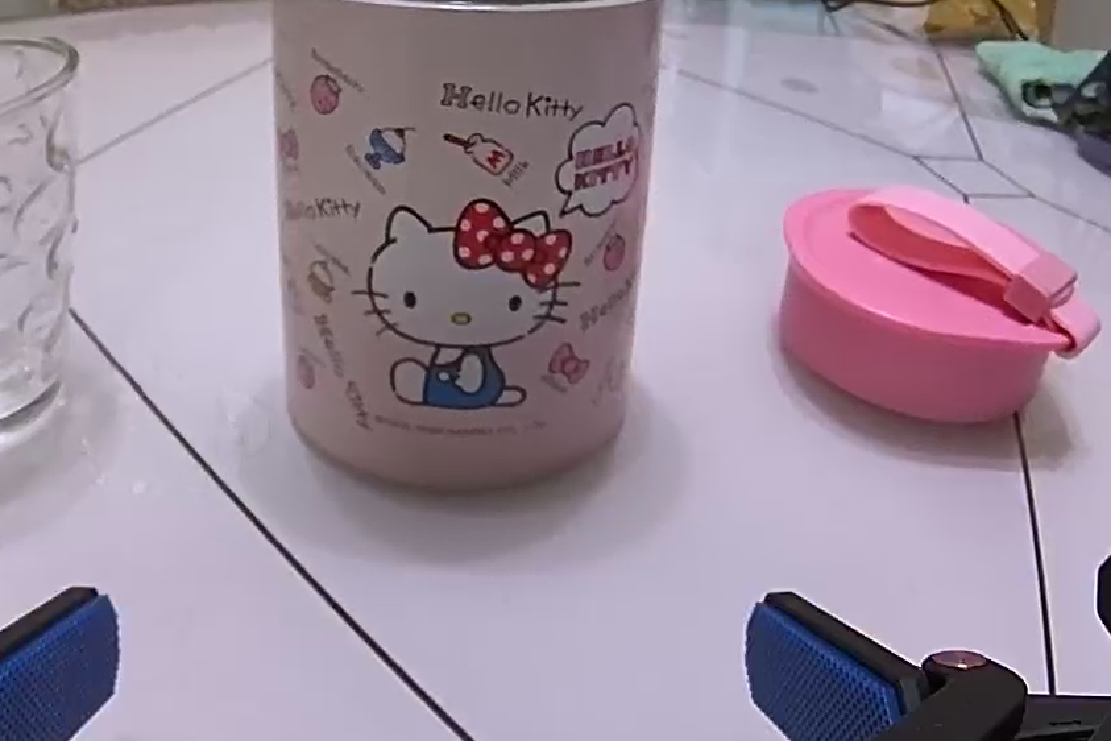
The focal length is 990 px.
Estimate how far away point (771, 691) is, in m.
0.13
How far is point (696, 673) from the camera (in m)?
0.18
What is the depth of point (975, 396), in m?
0.23
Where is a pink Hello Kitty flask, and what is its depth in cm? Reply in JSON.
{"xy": [467, 15], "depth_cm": 16.7}
